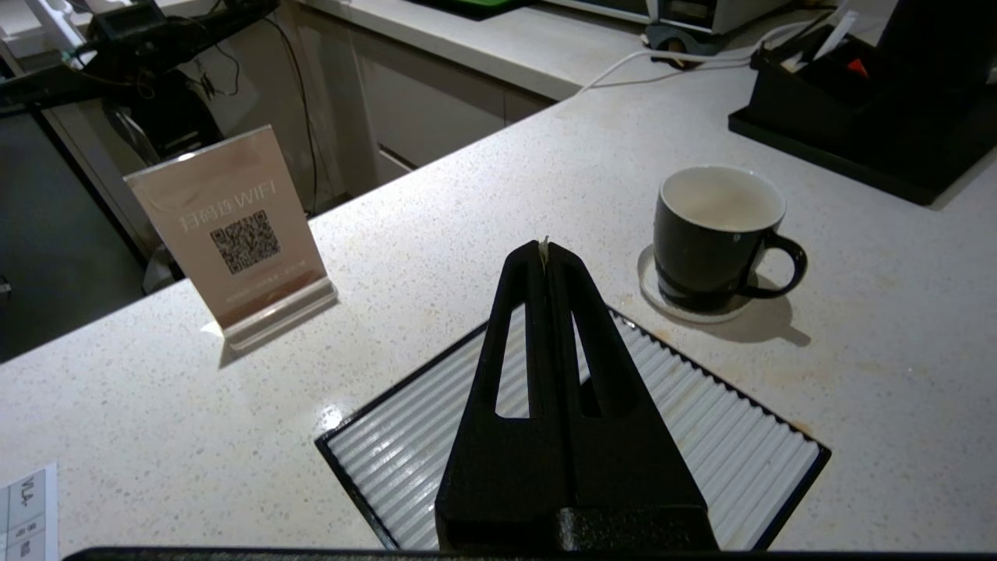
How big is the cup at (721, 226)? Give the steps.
Real span ≈ 10.8 cm
Edges: (708, 166), (737, 294)
Span in pixels = sqrt((737 - 708)^2 + (294 - 166)^2) = 131 px
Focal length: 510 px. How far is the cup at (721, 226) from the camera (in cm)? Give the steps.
Depth = focal length * real span / span in pixels = 510 * 10.8 / 131 = 42.0 cm
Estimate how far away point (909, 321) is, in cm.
41.3
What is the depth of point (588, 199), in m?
0.560
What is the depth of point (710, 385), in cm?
20.0
